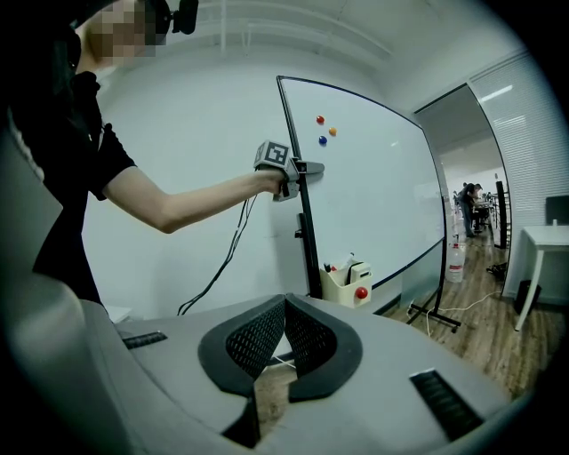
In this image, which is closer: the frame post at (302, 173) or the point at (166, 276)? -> The frame post at (302, 173).
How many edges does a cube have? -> A cube has twelve edges.
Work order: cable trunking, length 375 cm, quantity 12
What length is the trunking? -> 375 cm
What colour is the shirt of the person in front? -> Black
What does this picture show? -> A fisheye view of a person reaching out to a whiteboard with a hand-held device, in a room with a doorway to another area where people can be seen.
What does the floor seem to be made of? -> Wood or wood-look planks
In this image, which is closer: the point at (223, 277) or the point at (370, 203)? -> The point at (370, 203).
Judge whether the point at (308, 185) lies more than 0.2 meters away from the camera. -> Yep.
